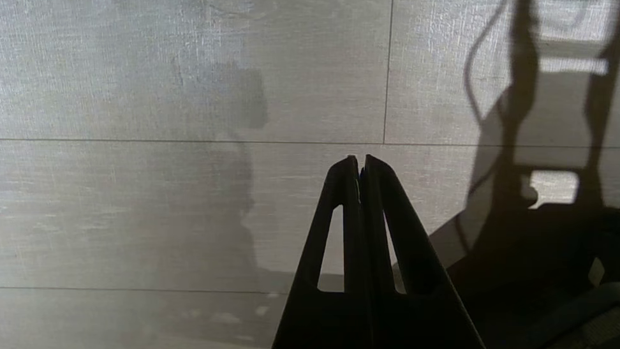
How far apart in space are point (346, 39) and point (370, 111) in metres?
0.078

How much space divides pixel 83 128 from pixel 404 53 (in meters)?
0.354

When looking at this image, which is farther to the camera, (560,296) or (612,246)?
(560,296)

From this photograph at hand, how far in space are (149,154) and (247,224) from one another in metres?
0.136

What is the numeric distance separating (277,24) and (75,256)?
0.374m

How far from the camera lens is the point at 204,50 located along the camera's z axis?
43.1 centimetres

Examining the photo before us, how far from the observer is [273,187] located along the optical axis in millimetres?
476

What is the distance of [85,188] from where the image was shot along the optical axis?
489 millimetres

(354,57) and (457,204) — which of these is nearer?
(354,57)

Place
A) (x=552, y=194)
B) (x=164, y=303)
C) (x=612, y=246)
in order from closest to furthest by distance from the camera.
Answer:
1. (x=612, y=246)
2. (x=552, y=194)
3. (x=164, y=303)

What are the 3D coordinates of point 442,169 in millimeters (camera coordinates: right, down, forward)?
(148, -6, 460)

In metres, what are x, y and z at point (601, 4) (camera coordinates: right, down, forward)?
(0.284, -0.165, 0.397)

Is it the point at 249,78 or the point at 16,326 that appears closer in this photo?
the point at 249,78

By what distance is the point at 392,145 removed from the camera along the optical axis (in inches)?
17.89

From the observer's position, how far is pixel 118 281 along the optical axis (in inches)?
20.86

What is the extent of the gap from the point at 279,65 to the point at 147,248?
0.274 metres

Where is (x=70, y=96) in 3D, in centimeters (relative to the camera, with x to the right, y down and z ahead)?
(-25.6, -8.3, 45.4)

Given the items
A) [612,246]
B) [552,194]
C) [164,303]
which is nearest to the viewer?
[612,246]

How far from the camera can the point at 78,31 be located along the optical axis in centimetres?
43.1

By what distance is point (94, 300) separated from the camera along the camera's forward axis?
0.543 meters

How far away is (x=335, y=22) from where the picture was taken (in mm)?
416

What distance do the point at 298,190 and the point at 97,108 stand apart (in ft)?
0.772

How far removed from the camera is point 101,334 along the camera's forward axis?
1.838 ft
